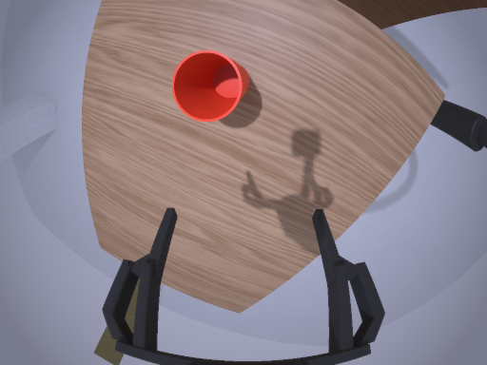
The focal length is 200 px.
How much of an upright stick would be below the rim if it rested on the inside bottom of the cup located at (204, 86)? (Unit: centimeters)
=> 11.8 centimetres.
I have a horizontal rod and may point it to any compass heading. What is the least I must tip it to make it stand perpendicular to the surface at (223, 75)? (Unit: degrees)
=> 90°.
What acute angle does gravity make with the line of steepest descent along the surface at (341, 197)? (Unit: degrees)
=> 90°.
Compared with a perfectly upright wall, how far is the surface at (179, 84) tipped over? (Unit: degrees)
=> 5°.
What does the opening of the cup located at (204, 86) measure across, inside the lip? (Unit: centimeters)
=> 7.7 centimetres.
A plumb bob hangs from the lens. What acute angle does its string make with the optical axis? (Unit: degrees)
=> 33°.
